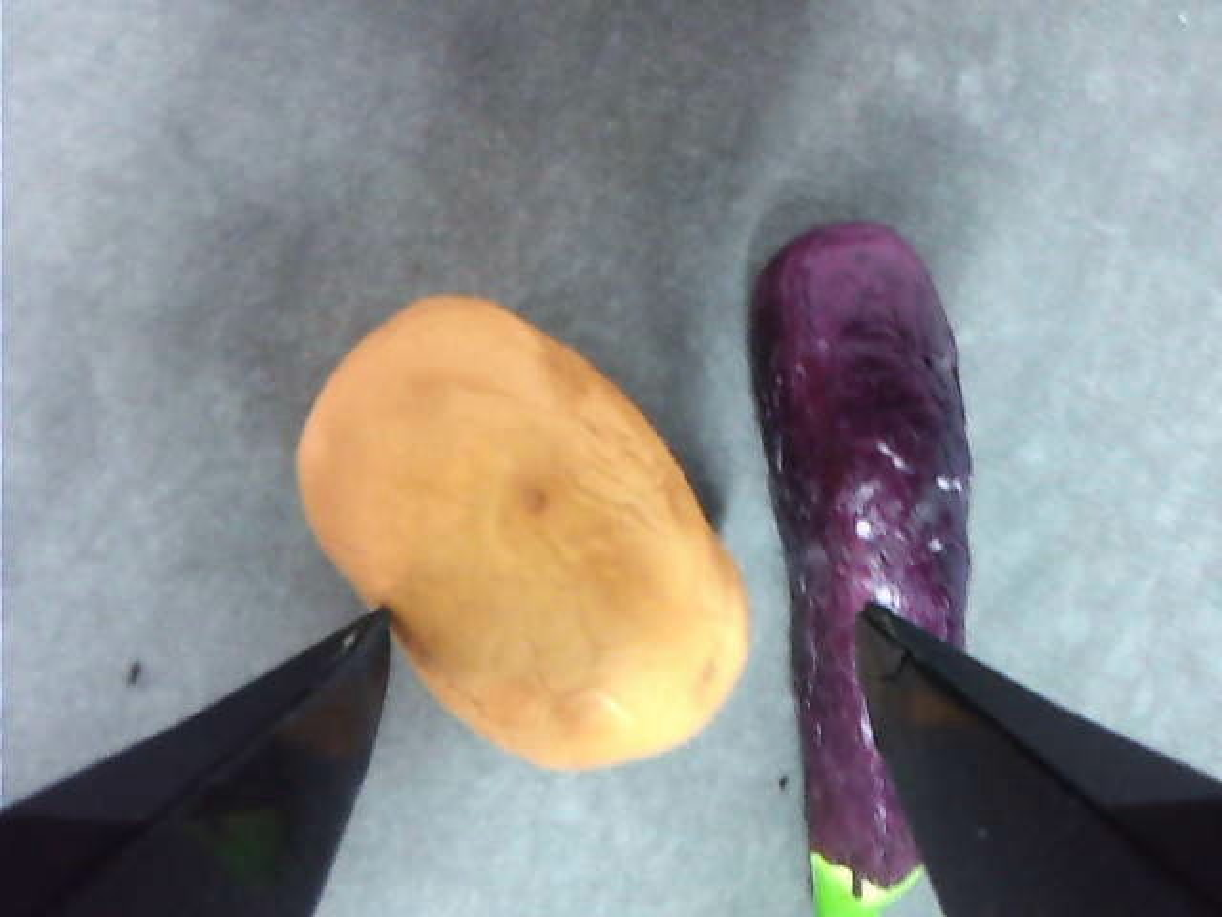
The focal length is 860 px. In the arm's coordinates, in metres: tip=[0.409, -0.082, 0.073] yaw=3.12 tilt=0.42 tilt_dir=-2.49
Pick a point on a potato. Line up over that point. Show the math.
Potato: at (499, 501)
Going straight down, the gripper lands at: (608, 621)
Gap right in the image: about -0.017 m
Gap up in the image: about 0.020 m
Image right, in the arm's axes = (cos(yaw), sin(yaw)) = (cos(3.12), sin(3.12)) = (-1.000, 0.022)
Image up, in the arm's axes = (-sin(yaw), cos(yaw)) = (-0.022, -1.000)
Move = gap right * image right + gap up * image up = -0.017 * (-1.000, 0.022) + 0.020 * (-0.022, -1.000) = (0.017, -0.020) m
Target = tip + move = (0.409, -0.082) + (0.017, -0.020) = (0.426, -0.102) m
Distance to move = sqrt(0.017^2 + (-0.020)^2) = 0.026 m
Lined up already (within 0.02 m)? 0.026 >= 0.02, so no
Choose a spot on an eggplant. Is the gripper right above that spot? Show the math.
Eggplant: at (854, 371)
Going straight down, the gripper lands at: (608, 621)
Gap right in the image: about 0.055 m
Gap up in the image: about 0.039 m
Image right, in the arm's axes = (cos(yaw), sin(yaw)) = (cos(3.12), sin(3.12)) = (-1.000, 0.022)
Image up, in the arm's axes = (-sin(yaw), cos(yaw)) = (-0.022, -1.000)
Move = gap right * image right + gap up * image up = 0.055 * (-1.000, 0.022) + 0.039 * (-0.022, -1.000) = (-0.056, -0.038) m
Target = tip + move = (0.409, -0.082) + (-0.056, -0.038) = (0.353, -0.120) m
Distance to move = sqrt((-0.056)^2 + (-0.038)^2) = 0.068 m
Lined up (within 0.02 m)? 0.068 >= 0.02, so no
